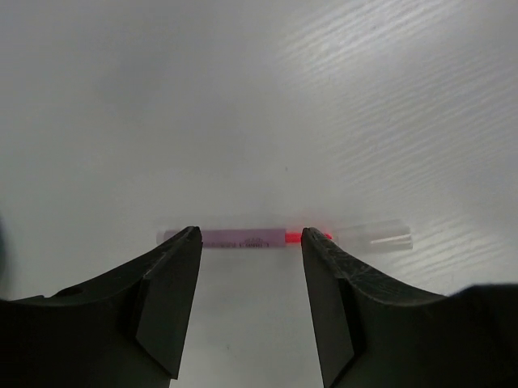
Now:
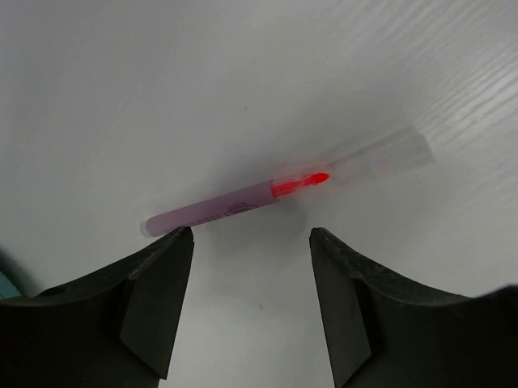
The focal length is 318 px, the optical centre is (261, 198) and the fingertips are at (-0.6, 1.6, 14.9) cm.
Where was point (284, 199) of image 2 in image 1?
[291, 247]
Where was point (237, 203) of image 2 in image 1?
[253, 237]
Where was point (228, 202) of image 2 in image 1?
[245, 235]
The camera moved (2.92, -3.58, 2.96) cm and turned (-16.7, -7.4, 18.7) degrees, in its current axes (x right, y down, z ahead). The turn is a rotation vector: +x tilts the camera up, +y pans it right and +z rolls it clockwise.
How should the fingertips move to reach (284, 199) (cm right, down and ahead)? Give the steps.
Same point in image 1: (291, 247)
Lens distortion: small
With the camera's turn undone = (291, 247) rotated by (16.7, 7.4, -18.7) degrees = (332, 136)
Parallax in y = 136 - 199 = -63 px
Pixels from centre = 136 - 198 = -62 px
Depth = (focal length * move down - pixels from centre * move ahead) / parallax = (318 * (-3.58) - (-62) * 2.96) / (-63) = (-1138.44 - (-183.52)) / (-63) = -954.92 / (-63) = 15.2 cm
Right of the camera = (x - centre x) * depth / focal length = (284 - 261) * 15.2 / 318 = 1.1 cm
Down from the camera = (y - centre y) * depth / focal length = (199 - 198) * 15.2 / 318 = 0.0 cm
Offset = (right, down, depth) - fingertips = (1.1, 0.0, 15.2) - (-0.6, 1.6, 14.9) = (1.7, -1.6, 0.3) cm
If I closed now, would that point be between the fingertips? maybe
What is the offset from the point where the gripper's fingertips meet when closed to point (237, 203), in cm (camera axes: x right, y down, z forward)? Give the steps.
Same point in image 1: (253, 237)
Lens distortion: small
With the camera's turn undone = (253, 237) rotated by (16.7, 7.4, -18.7) degrees = (292, 139)
Parallax in y = 139 - 203 = -64 px
Pixels from centre = 139 - 198 = -59 px
Depth = (focal length * move down - pixels from centre * move ahead) / parallax = (318 * (-3.58) - (-59) * 2.96) / (-64) = (-1138.44 - (-174.64)) / (-64) = -963.8 / (-64) = 15.1 cm
Right of the camera = (x - centre x) * depth / focal length = (237 - 261) * 15.1 / 318 = -1.1 cm
Down from the camera = (y - centre y) * depth / focal length = (203 - 198) * 15.1 / 318 = 0.2 cm
Offset = (right, down, depth) - fingertips = (-1.1, 0.2, 15.1) - (-0.6, 1.6, 14.9) = (-0.5, -1.4, 0.2) cm
If I closed now, would that point be between the fingertips? maybe
